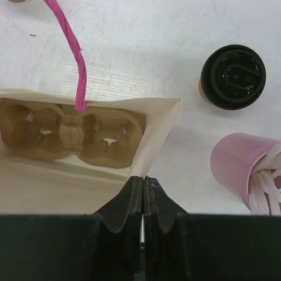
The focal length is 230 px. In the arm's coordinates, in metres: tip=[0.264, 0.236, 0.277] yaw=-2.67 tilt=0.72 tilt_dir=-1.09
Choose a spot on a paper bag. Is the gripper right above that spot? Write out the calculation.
Paper bag: at (45, 180)
Going straight down, the gripper lands at: (142, 132)
Error right in the picture: about -0.149 m
Error up in the picture: about -0.074 m
Picture right, in the arm's axes = (cos(yaw), sin(yaw)) = (cos(-2.67), sin(-2.67)) = (-0.891, -0.454)
Picture up, in the arm's axes = (-sin(yaw), cos(yaw)) = (0.454, -0.891)
Move = error right * picture right + error up * picture up = -0.149 * (-0.891, -0.454) + (-0.074) * (0.454, -0.891) = (0.099, 0.134) m
New position = tip + move = (0.264, 0.236) + (0.099, 0.134) = (0.363, 0.370) m
Distance to move = sqrt(0.099^2 + 0.134^2) = 0.167 m
Lined up (within 0.02 m)? 0.167 >= 0.02, so no
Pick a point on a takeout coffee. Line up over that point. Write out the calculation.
Takeout coffee: at (232, 76)
Going straight down, the gripper lands at: (142, 132)
Error right in the picture: about 0.121 m
Error up in the picture: about 0.080 m
Picture right, in the arm's axes = (cos(yaw), sin(yaw)) = (cos(-2.67), sin(-2.67)) = (-0.891, -0.454)
Picture up, in the arm's axes = (-sin(yaw), cos(yaw)) = (0.454, -0.891)
Move = error right * picture right + error up * picture up = 0.121 * (-0.891, -0.454) + 0.080 * (0.454, -0.891) = (-0.071, -0.126) m
New position = tip + move = (0.264, 0.236) + (-0.071, -0.126) = (0.193, 0.110) m
Distance to move = sqrt((-0.071)^2 + (-0.126)^2) = 0.145 m
Already lined up (within 0.02 m)? 0.145 >= 0.02, so no
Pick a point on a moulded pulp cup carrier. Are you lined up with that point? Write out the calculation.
Moulded pulp cup carrier: at (71, 132)
Going straight down, the gripper lands at: (142, 132)
Error right in the picture: about -0.110 m
Error up in the picture: about -0.001 m
Picture right, in the arm's axes = (cos(yaw), sin(yaw)) = (cos(-2.67), sin(-2.67)) = (-0.891, -0.454)
Picture up, in the arm's axes = (-sin(yaw), cos(yaw)) = (0.454, -0.891)
Move = error right * picture right + error up * picture up = -0.110 * (-0.891, -0.454) + (-0.001) * (0.454, -0.891) = (0.098, 0.051) m
New position = tip + move = (0.264, 0.236) + (0.098, 0.051) = (0.362, 0.287) m
Distance to move = sqrt(0.098^2 + 0.051^2) = 0.110 m
Lined up (within 0.02 m)? 0.110 >= 0.02, so no
